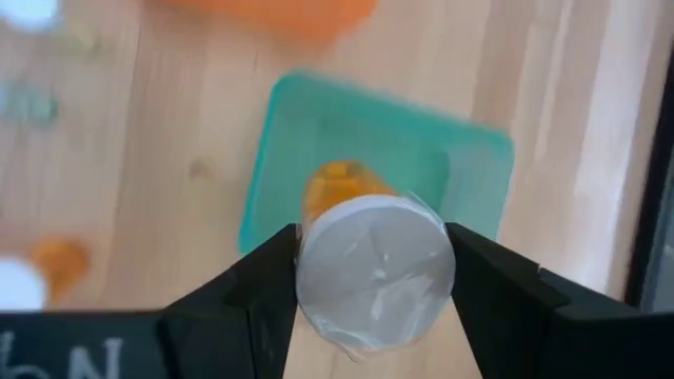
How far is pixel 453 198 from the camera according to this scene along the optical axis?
0.326 meters

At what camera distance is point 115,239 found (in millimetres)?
247

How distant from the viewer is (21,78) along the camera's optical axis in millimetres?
225

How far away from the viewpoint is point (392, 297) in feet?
0.303

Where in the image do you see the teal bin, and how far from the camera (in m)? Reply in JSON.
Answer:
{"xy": [462, 167], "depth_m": 0.327}

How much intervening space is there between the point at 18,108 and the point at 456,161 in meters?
0.343

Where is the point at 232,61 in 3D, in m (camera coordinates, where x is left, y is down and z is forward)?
(0.081, -0.099, 0.262)

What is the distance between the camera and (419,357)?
328 mm

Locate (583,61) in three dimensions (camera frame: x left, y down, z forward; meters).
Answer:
(-0.261, -0.136, 0.355)

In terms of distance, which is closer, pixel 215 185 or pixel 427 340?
pixel 215 185

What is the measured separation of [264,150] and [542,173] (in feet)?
0.939

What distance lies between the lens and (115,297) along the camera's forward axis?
250mm

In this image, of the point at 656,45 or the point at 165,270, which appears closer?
the point at 165,270

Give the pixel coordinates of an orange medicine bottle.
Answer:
(336, 188)

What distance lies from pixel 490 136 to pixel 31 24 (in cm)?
37.5

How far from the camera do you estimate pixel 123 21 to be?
240 millimetres

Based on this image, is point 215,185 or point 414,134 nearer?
point 215,185

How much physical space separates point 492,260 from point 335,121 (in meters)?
0.226

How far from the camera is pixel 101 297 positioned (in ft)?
0.810
